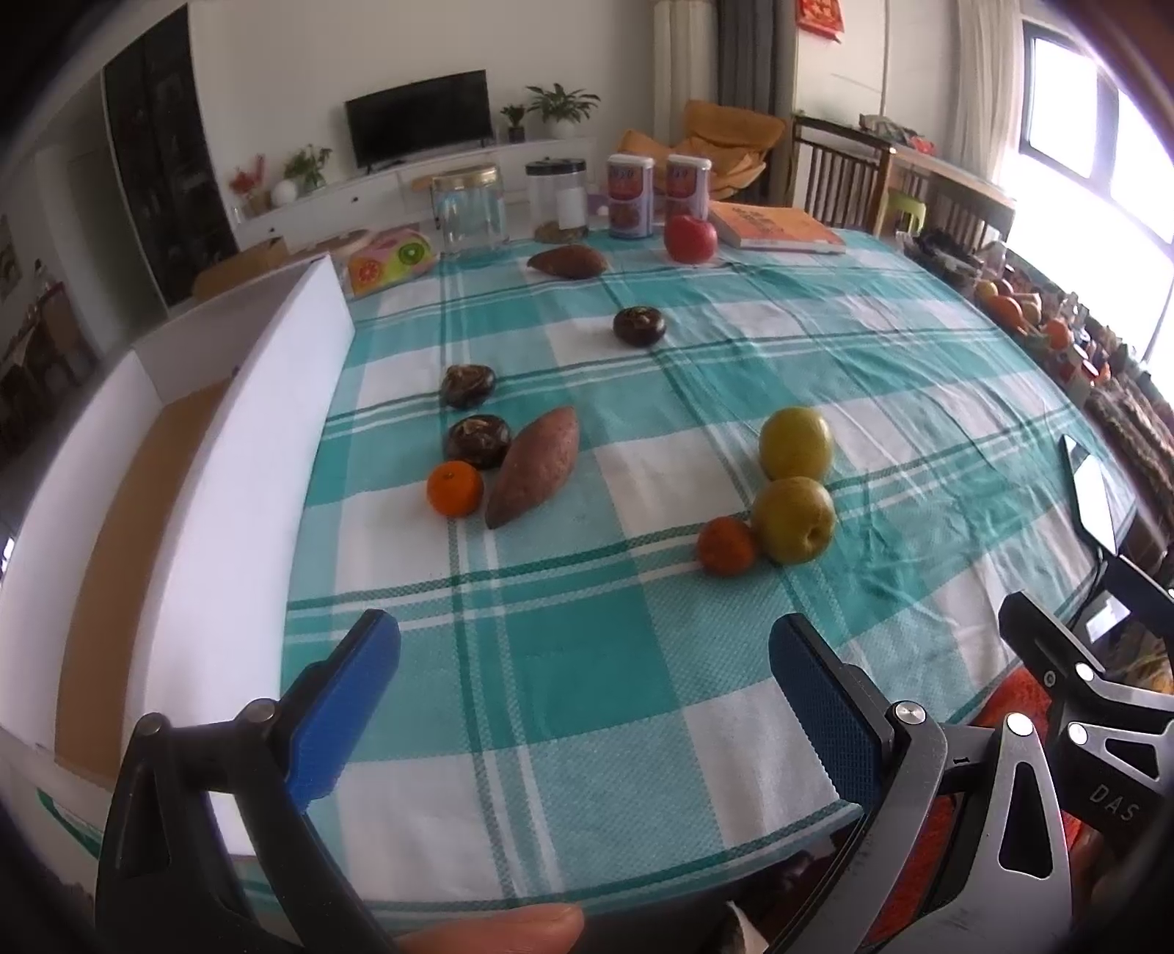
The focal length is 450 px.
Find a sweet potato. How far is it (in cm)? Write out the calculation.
Location: (540, 459)
Edges: (509, 521), (567, 406)
Span in the image = √((567 - 509)² + (521 - 406)²) = 129 px
Physical span ≈ 8.0 cm
Distance = focal length × physical span / span in the image = 450 × 8.0 / 129 = 27.9 cm
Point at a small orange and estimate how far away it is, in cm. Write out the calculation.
Location: (454, 485)
Edges: (426, 488), (483, 488)
Span in the image = 483 - 426 = 57 px
Physical span ≈ 3.4 cm
Distance = focal length × physical span / span in the image = 450 × 3.4 / 57 = 26.8 cm
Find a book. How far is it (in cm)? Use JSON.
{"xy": [743, 227], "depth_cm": 54.5}
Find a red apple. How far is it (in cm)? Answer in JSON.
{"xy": [690, 240], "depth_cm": 47.5}
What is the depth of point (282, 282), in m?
0.34
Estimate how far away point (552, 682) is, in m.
0.20
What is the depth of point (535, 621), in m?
0.22
